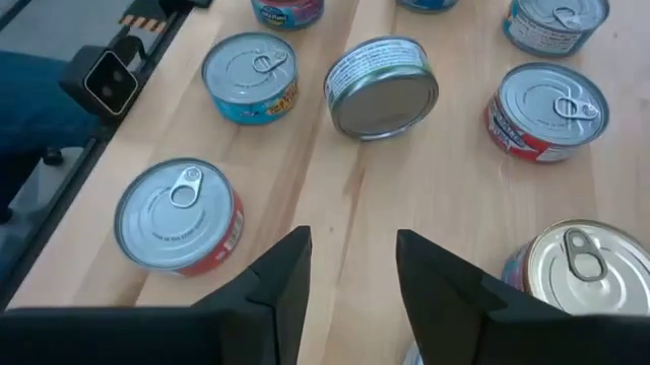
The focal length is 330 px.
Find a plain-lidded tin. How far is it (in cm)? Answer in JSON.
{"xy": [179, 213], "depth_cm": 23.6}
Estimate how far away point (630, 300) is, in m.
0.19
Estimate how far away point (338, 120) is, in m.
0.25
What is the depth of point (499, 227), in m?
0.26
